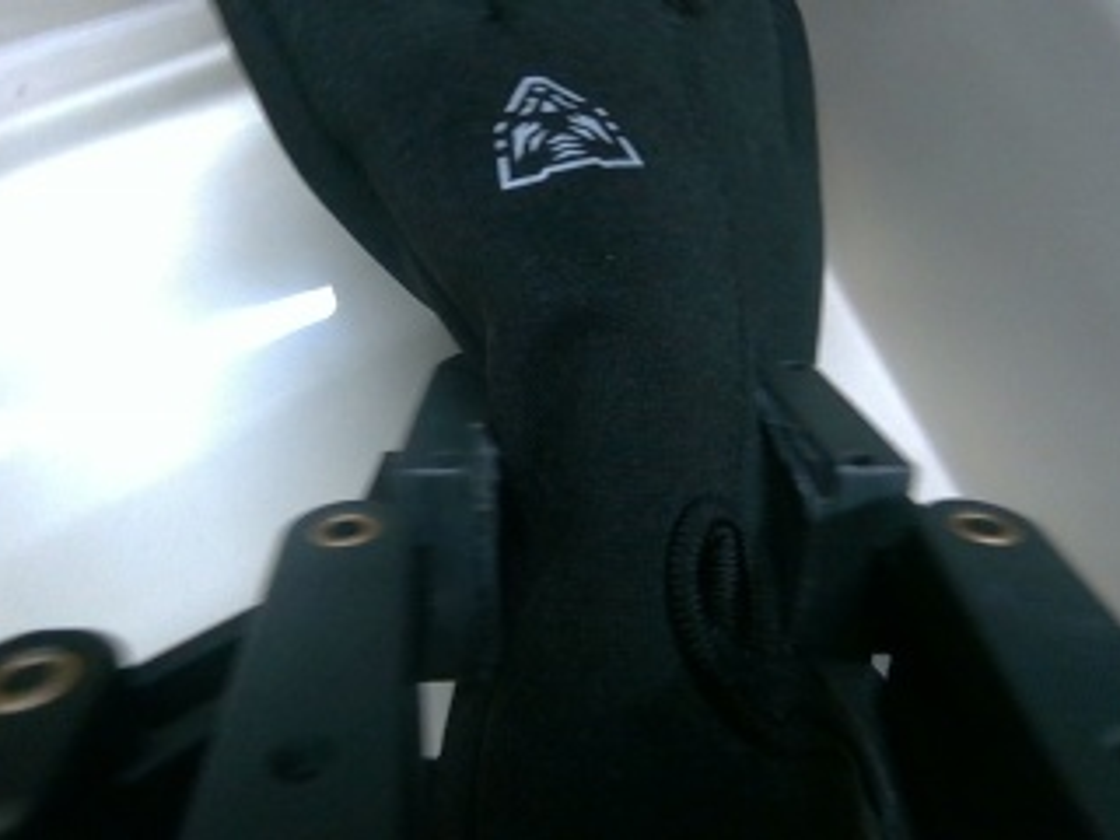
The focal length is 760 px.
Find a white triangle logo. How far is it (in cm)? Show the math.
Location: (561, 134)
Opposite edges: (495, 137), (609, 118)
Apparent size = √((609 − 495)² + (137 − 118)²) = 116 px
Actual size ≈ 1.5 cm
Depth = focal length × actual size ÷ apparent size = 760 × 1.5 ÷ 116 = 9.8 cm
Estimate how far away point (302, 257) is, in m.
0.183
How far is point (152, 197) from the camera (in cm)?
18.0
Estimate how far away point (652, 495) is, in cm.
8.3
